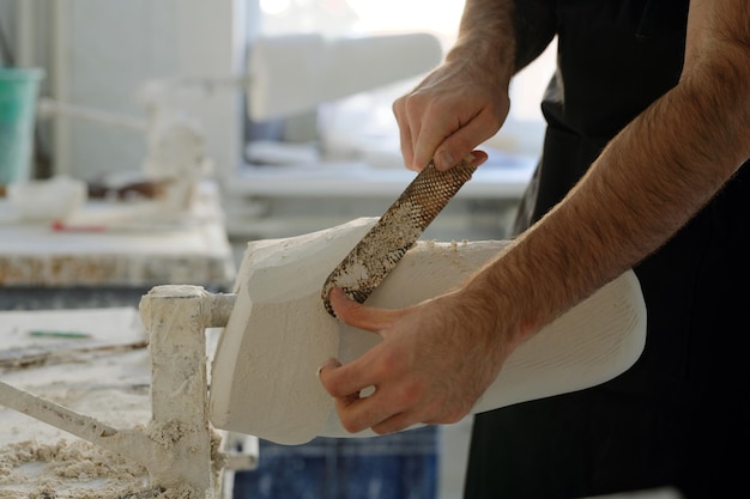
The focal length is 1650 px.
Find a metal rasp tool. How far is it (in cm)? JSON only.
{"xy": [397, 231], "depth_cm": 150.9}
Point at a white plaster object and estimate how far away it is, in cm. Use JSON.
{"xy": [313, 336], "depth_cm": 149.0}
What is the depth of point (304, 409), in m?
1.498
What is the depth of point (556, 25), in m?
2.001
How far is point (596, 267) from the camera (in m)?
1.447
